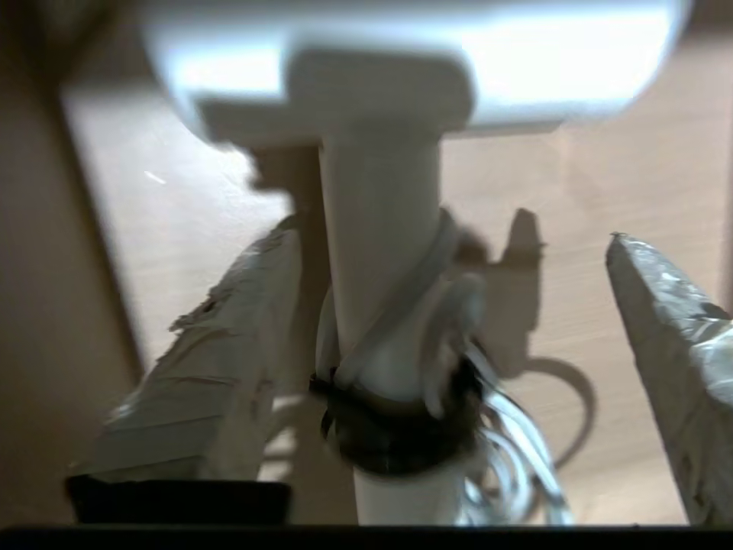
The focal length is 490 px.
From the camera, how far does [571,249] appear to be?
184 millimetres

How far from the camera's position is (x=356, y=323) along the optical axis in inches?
4.69

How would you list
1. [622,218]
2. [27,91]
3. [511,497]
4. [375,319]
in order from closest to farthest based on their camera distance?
1. [375,319]
2. [27,91]
3. [622,218]
4. [511,497]

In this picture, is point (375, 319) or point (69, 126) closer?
point (375, 319)

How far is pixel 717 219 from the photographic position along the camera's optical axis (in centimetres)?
18.7

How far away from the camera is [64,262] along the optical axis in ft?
0.550

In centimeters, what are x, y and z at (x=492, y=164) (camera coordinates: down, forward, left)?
(-3.9, 17.1, -4.5)

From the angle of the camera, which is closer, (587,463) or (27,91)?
(27,91)

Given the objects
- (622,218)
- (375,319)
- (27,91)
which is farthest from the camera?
(622,218)

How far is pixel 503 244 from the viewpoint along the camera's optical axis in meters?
0.180

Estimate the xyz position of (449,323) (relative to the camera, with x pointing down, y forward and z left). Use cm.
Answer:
(1.1, 11.3, -2.0)

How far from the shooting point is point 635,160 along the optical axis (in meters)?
0.176

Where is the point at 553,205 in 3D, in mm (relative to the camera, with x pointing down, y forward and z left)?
(-26, 178, -70)

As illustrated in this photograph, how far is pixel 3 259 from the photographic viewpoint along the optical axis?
16.5 cm

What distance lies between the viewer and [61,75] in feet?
0.495

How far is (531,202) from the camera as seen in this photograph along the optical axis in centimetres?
17.6

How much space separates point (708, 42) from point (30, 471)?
0.285 meters

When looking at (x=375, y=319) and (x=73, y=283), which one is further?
(x=73, y=283)

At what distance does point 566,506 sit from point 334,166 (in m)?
0.201

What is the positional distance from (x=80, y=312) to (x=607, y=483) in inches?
9.15

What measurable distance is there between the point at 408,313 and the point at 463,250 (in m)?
0.075

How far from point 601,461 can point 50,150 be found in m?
0.248

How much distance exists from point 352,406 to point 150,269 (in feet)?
0.294
